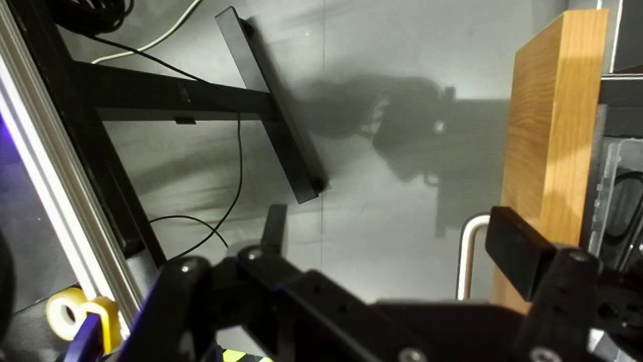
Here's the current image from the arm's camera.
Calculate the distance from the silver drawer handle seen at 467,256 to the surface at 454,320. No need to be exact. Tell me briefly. Somewhere around 19 centimetres.
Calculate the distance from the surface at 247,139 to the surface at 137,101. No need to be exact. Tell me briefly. Somewhere around 65 centimetres.
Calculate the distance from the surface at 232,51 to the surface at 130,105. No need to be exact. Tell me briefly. Somewhere around 58 centimetres.
